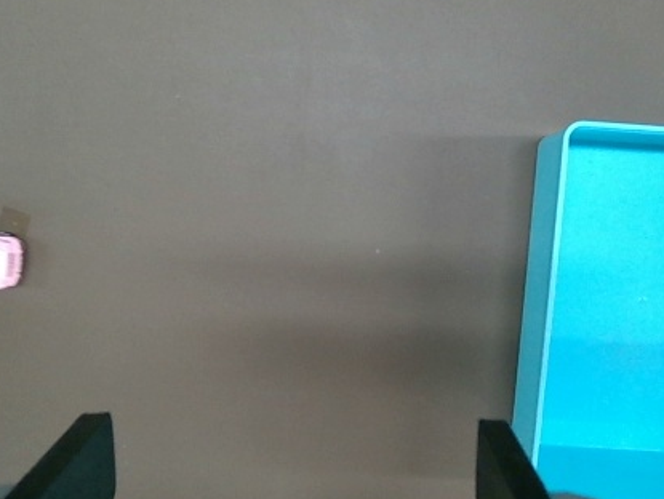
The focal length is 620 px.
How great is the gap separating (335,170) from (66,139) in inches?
10.14

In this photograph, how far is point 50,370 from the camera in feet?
2.046

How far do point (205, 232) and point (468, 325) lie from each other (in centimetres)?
26.6

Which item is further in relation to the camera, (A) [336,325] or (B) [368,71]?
(A) [336,325]

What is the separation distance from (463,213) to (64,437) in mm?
484

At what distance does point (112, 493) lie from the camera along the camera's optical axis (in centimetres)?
15.5

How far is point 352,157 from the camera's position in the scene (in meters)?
0.577

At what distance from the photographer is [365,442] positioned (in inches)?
24.48

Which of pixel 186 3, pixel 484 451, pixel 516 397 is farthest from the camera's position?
pixel 516 397

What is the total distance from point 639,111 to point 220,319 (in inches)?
17.37

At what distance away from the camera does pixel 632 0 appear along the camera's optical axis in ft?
1.780

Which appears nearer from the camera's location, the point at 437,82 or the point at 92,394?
the point at 437,82

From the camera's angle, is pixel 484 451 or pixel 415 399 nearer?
pixel 484 451

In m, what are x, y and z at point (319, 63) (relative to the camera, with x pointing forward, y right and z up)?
(0.564, -0.012, 0.173)

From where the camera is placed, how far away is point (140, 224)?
596 millimetres

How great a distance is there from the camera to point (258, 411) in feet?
2.038

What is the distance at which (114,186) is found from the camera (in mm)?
590

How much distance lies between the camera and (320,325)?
0.604 metres

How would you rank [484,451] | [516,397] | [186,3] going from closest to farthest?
[484,451] < [186,3] < [516,397]

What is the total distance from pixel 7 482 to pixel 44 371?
4.91 inches

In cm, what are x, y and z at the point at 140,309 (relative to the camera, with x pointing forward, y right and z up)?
(61.0, -18.7, -5.8)

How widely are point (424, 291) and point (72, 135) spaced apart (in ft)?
1.203

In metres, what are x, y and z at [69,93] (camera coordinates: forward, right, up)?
(0.578, -0.248, 0.148)
